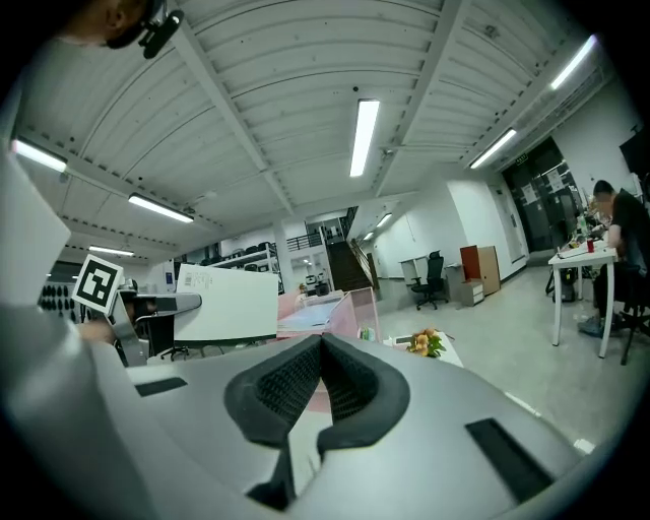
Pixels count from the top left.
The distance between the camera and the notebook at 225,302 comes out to 0.8 ft.
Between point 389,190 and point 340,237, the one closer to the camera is point 389,190.
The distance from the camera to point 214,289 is 0.8 ft.
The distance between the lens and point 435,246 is 10.5 ft.
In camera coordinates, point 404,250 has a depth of 14.9 ft.
